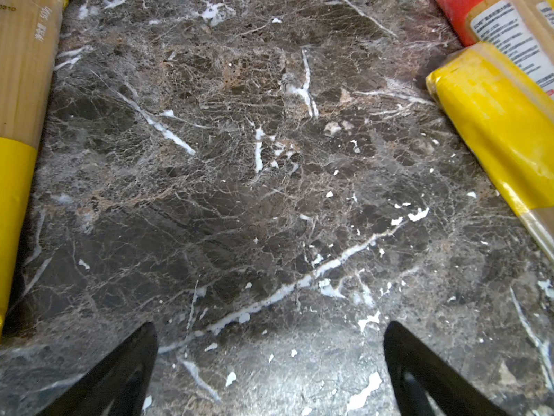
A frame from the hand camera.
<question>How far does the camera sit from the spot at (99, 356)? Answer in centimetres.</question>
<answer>About 15.2 cm</answer>
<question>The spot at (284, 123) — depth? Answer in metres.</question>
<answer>About 0.208 m</answer>
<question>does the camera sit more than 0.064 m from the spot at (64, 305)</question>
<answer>Yes</answer>
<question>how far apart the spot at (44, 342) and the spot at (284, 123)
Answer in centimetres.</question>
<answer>About 22.8 cm</answer>
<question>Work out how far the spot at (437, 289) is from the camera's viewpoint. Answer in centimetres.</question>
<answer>About 19.4 cm</answer>
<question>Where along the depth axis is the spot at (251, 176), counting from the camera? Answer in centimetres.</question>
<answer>About 19.3 cm</answer>
